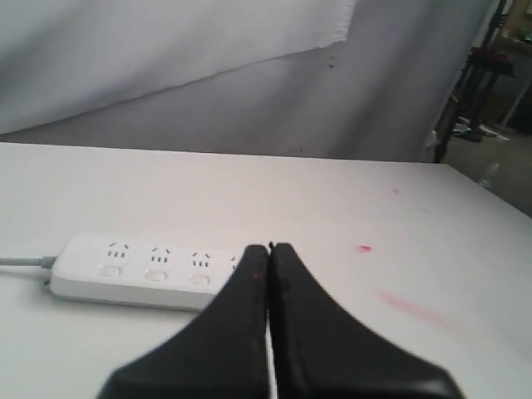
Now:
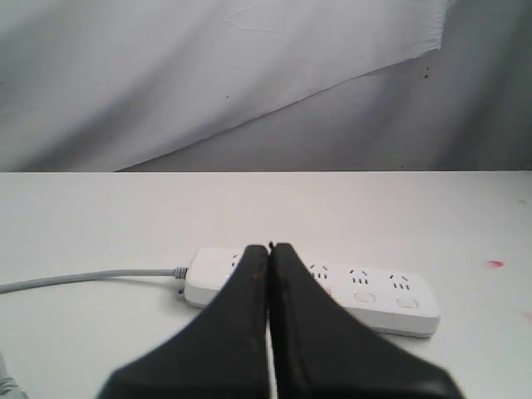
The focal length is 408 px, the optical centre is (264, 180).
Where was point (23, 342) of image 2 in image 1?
out of view
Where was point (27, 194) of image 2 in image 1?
out of view
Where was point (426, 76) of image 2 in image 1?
[330, 66]
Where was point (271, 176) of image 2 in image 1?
[170, 155]
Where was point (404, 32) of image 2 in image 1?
[313, 21]
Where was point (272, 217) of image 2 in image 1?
[165, 200]
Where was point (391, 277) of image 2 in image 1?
hidden
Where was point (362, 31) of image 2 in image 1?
[273, 13]
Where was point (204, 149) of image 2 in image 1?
[100, 119]
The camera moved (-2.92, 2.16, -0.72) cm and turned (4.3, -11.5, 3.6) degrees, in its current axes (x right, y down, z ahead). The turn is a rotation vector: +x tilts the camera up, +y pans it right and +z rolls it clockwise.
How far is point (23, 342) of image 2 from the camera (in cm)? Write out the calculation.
In image 1: out of view, so can't triangulate
Estimated depth ≈ 33.6 cm
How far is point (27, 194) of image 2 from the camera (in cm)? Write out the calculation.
In image 1: out of view, so can't triangulate
Estimated depth ≈ 54.3 cm
